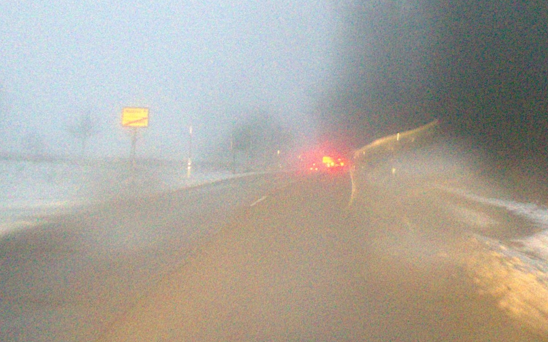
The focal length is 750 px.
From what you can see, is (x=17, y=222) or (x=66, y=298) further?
(x=17, y=222)

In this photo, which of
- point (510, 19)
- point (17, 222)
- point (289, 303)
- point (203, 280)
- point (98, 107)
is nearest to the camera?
point (289, 303)

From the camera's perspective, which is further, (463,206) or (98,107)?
(98,107)

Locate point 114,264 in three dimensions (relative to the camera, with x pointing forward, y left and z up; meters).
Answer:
(9.50, 1.98, -1.10)

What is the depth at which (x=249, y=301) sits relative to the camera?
731 cm

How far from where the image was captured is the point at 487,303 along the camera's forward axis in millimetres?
7301

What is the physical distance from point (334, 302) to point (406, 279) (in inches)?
61.1

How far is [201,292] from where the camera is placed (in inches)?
307

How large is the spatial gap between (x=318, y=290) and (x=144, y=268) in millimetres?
2432

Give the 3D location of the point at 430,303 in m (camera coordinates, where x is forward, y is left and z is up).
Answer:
(7.15, -1.48, -1.19)

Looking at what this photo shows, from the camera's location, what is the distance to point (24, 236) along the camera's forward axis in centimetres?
1222

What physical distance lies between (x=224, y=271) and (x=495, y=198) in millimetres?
17828

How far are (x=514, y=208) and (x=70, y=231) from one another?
1267 centimetres

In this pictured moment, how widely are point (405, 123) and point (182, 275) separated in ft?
83.4

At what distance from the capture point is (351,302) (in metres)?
7.31

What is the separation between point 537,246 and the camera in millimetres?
10990

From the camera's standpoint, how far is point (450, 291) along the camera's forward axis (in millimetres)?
7870

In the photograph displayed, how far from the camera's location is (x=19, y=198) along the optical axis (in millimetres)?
19257

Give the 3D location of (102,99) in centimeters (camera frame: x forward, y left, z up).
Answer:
(2601, 586, 235)

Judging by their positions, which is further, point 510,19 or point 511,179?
point 510,19

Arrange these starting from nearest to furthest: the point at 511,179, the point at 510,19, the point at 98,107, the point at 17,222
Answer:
the point at 17,222
the point at 511,179
the point at 98,107
the point at 510,19

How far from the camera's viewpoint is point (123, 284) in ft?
26.7

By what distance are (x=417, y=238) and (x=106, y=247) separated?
4935 millimetres
